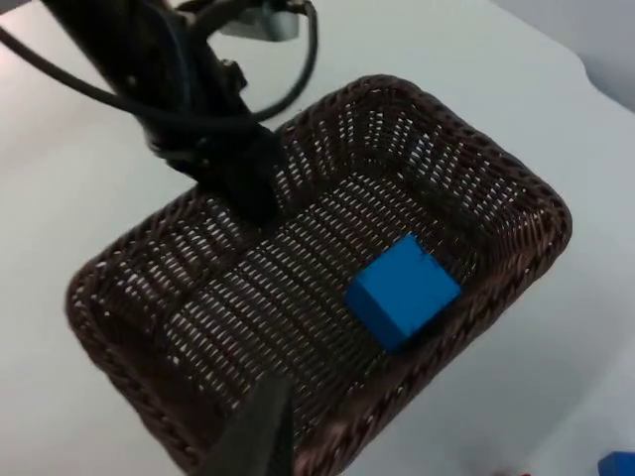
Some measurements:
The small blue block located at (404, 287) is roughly 0.069 m across.
